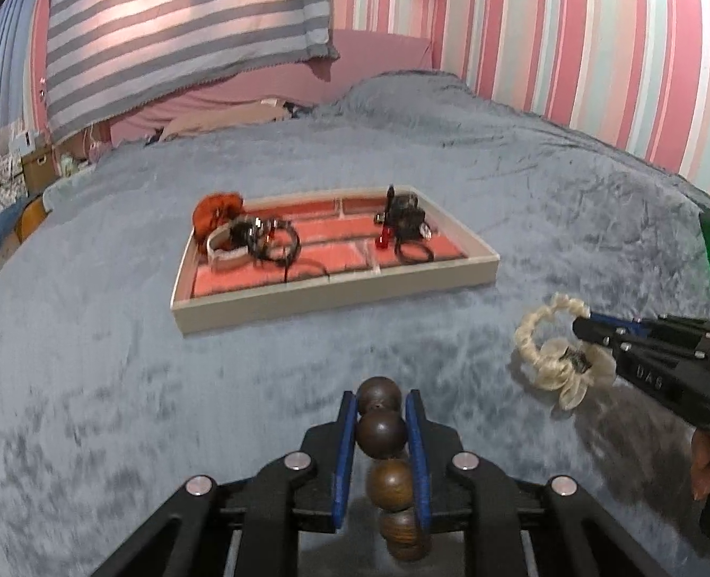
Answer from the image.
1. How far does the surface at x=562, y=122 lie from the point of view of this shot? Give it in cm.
The camera is 106.2 cm from the surface at x=562, y=122.
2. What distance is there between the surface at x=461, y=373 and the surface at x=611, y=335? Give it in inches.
Looks like 4.8 in.
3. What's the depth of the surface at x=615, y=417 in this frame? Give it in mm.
The surface at x=615, y=417 sits about 198 mm away.
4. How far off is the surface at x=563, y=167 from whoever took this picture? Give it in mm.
Roughly 561 mm.
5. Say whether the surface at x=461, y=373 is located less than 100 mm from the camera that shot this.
nope
